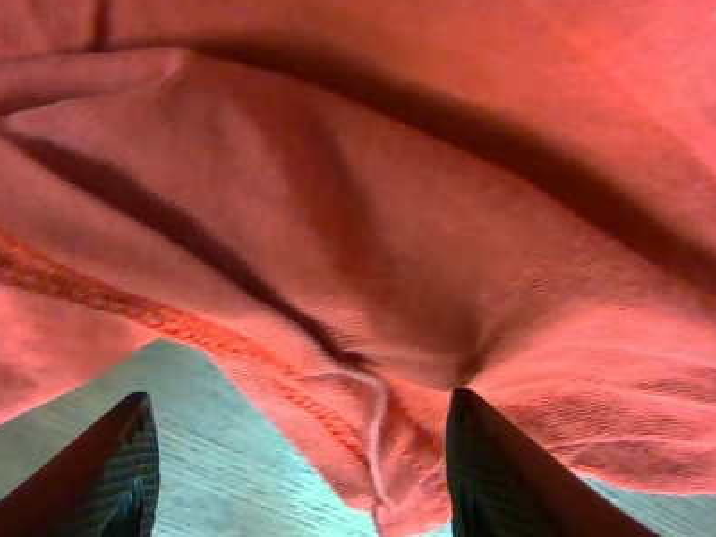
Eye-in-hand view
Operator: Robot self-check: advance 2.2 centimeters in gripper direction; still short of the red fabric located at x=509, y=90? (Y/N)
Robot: N
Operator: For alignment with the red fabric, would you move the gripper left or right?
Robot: right
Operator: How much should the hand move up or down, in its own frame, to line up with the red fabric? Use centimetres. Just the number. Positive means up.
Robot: 5.2
